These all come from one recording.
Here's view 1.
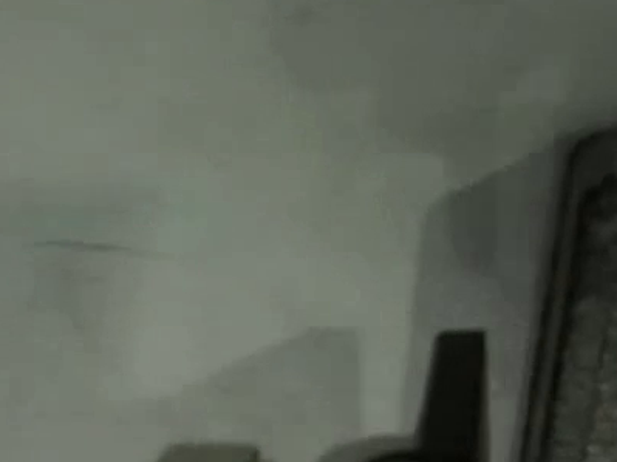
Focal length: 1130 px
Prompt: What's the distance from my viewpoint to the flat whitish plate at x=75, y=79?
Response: The depth is 19cm.

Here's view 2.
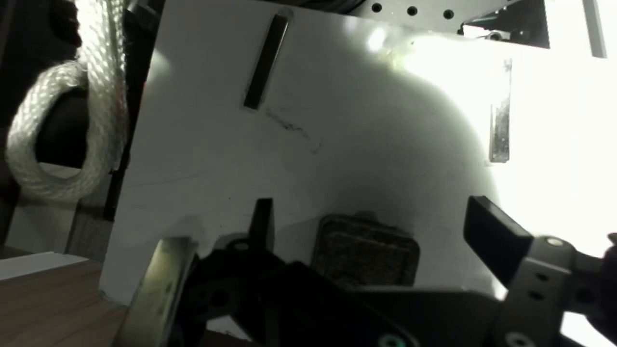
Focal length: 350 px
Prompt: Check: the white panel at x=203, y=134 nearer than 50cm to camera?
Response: Yes.

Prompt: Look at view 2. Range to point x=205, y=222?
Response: 21cm or so.

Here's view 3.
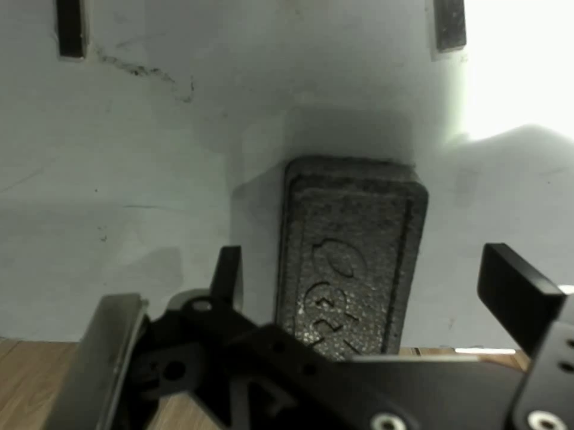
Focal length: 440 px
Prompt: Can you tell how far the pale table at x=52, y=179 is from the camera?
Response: 19cm or so.

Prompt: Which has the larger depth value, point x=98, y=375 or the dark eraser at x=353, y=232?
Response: That's the dark eraser at x=353, y=232.

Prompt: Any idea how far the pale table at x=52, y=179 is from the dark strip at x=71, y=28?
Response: I'd say 6cm.

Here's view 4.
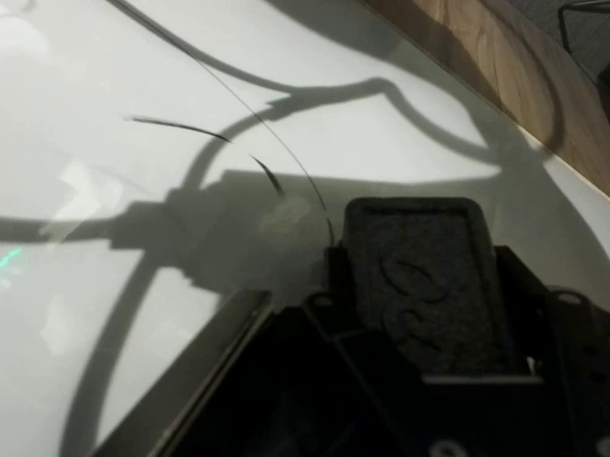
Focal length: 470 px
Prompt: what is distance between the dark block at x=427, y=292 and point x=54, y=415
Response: Estimated: 10cm.

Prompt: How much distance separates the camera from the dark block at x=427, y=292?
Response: 14cm from the camera.

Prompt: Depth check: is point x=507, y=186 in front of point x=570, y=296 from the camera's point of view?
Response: No.

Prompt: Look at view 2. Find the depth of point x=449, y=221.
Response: Its depth is about 19cm.

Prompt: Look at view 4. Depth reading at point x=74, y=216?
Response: About 14cm from the camera.

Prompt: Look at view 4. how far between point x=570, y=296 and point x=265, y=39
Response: roughly 22cm

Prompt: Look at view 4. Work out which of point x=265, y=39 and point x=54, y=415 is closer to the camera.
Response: It's point x=54, y=415.

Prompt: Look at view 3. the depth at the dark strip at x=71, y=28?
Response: 17cm or so.

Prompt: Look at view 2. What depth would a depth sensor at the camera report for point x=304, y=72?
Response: It's about 21cm away.

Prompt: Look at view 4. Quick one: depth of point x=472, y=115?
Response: The camera is 41cm from point x=472, y=115.

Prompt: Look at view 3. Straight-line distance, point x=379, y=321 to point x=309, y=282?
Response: They're about 3cm apart.

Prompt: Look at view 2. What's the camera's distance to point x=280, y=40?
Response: That's 21cm.

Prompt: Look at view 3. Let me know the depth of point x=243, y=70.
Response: Looks like 17cm.

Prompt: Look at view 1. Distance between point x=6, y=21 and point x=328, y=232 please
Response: My estimate is 6cm.

